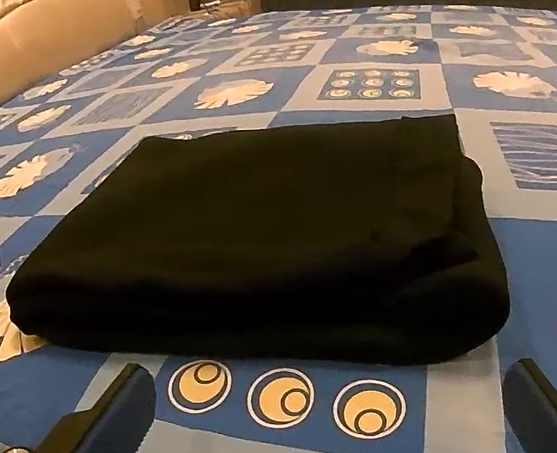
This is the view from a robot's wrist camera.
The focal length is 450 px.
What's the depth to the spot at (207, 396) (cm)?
That's 21 cm.
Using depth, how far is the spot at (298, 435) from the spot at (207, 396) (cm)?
I get 5 cm.
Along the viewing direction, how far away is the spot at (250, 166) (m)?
Looks like 0.30 m.
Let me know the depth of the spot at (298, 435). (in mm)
The camera is 186 mm from the spot at (298, 435).
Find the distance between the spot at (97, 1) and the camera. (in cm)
Around 134 cm.
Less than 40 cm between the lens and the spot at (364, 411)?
yes
